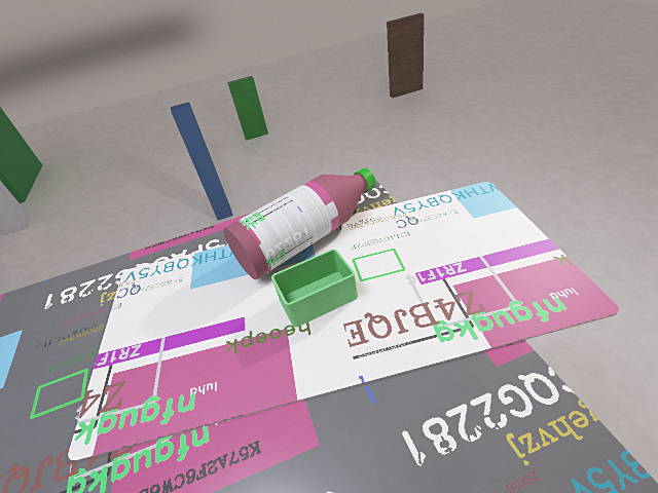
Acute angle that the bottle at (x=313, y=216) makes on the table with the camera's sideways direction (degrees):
39 deg
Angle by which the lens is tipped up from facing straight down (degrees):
49 deg
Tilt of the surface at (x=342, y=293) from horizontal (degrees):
90 deg
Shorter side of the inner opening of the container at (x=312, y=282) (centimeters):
4.3 cm
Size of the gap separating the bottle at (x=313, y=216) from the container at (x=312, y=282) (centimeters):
2.4 cm
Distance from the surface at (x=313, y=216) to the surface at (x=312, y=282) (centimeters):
7.5 cm
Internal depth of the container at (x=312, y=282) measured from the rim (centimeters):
3.3 cm
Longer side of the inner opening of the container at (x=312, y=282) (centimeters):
7.0 cm
